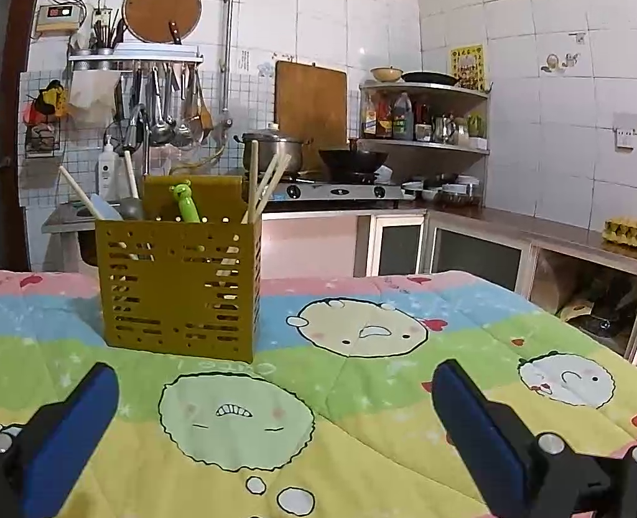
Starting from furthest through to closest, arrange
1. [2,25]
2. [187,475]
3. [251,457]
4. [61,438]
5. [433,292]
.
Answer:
[2,25], [433,292], [251,457], [187,475], [61,438]

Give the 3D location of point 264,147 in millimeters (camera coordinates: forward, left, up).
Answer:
(1440, 207, 435)

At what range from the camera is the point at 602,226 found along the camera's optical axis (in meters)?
1.474

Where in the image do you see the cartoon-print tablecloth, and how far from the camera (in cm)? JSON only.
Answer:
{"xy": [333, 402], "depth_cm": 28.8}

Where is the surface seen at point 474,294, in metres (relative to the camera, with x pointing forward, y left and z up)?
(0.506, -0.220, -0.050)

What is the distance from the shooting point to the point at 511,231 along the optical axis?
1355 mm

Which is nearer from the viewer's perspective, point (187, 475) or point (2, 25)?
point (187, 475)

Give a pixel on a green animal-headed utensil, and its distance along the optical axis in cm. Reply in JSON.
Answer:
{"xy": [185, 202], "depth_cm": 36.4}

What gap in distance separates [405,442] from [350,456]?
0.041 metres

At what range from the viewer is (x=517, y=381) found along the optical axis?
29.8cm

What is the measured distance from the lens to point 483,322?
0.425 meters

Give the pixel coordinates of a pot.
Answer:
[277,149]

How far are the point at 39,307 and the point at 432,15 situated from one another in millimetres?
2671

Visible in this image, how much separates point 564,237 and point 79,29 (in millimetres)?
2170

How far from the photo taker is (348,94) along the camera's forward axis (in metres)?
2.034

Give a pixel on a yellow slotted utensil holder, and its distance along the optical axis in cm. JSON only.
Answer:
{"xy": [179, 291], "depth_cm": 33.1}

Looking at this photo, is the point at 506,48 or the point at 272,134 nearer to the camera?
the point at 272,134

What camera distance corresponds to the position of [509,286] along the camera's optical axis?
1.388 meters

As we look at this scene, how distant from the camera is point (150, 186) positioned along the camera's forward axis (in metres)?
0.378

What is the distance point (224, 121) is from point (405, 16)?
152.3 centimetres

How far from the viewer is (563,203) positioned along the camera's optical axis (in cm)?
164.6
